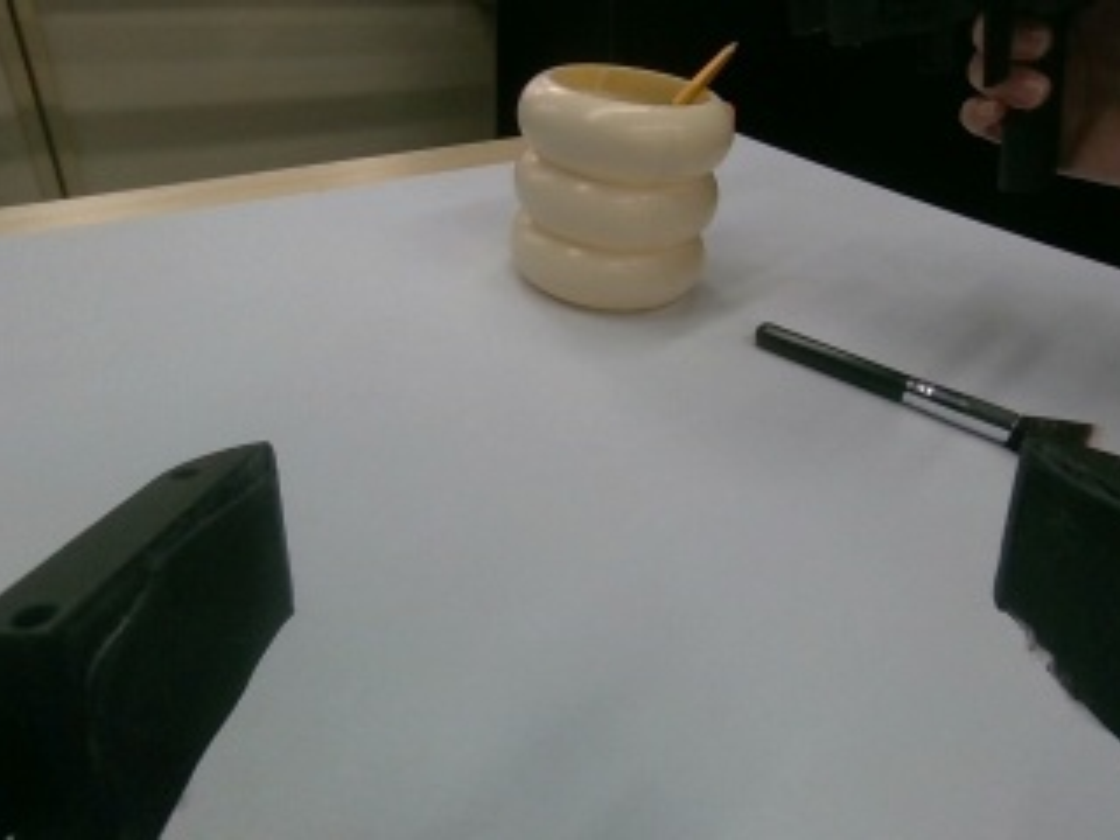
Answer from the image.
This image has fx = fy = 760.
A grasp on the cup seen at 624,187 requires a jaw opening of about 9.5 cm.
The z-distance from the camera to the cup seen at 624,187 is 34.3 cm.
